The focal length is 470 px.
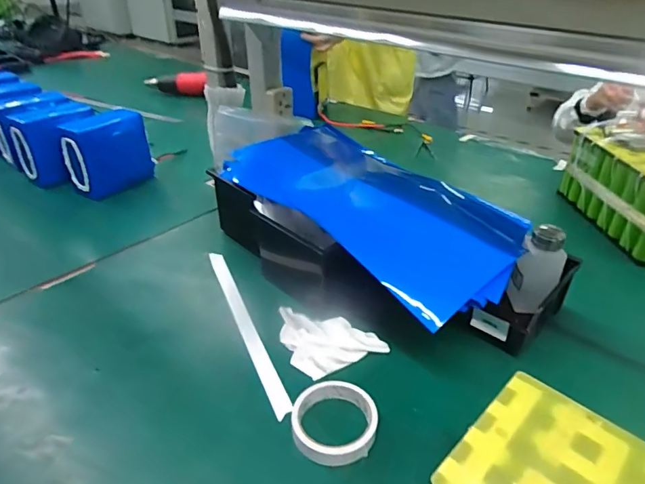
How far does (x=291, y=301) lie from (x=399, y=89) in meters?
1.046

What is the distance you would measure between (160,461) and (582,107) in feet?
3.870

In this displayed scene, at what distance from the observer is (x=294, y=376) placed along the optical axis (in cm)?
56.3

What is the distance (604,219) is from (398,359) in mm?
510

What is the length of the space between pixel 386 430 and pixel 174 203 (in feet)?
2.496

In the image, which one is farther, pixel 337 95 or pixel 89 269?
pixel 337 95

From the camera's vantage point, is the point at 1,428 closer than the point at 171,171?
Yes

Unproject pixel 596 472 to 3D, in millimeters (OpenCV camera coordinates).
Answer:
(192, 162, 318)

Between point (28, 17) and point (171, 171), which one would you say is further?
point (28, 17)

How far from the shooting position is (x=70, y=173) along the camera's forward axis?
91.1 centimetres

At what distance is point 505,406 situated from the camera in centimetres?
36.4

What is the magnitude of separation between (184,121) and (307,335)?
3.141 feet

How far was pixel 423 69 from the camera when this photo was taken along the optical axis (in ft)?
7.072

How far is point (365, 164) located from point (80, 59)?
5.177 ft

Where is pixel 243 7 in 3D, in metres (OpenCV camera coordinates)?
(-0.105, -0.316, 0.636)

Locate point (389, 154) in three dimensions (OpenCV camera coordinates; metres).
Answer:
(0.160, -0.208, 1.107)

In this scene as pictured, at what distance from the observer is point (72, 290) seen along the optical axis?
0.699 m

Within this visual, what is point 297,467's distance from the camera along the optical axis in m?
0.478

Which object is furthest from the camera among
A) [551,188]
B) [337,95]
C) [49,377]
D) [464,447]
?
[337,95]

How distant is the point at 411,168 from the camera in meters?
1.051

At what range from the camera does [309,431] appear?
505mm

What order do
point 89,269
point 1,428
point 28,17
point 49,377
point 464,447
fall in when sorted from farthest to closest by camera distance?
1. point 28,17
2. point 89,269
3. point 49,377
4. point 1,428
5. point 464,447

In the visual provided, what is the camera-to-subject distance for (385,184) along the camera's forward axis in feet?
2.628
